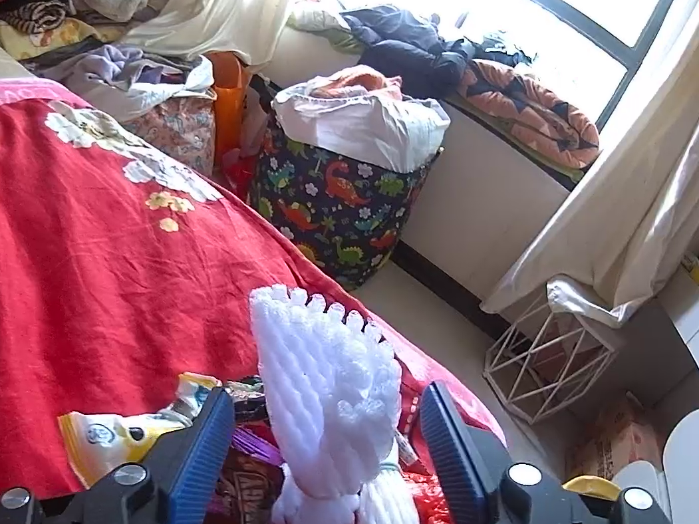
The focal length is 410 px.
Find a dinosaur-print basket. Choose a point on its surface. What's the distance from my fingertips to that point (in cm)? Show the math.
Where the fingertips would meet: pixel (321, 405), depth: about 13.1 cm
Dinosaur-print basket: pixel (342, 209), depth: about 114.2 cm
Ahead = object depth - fingertip depth = 114.2 - 13.1 = 101.1 cm
Right of the fingertips: about 5.9 cm
Down from the fingertips: about -28.6 cm
Straight-line distance = sqrt(ahead^2 + right^2 + down^2) = sqrt(101.1^2 + 5.9^2 + (-28.6)^2) = 105.2 cm
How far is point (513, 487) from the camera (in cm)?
7.1
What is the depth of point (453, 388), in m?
0.382
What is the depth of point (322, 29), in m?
1.382
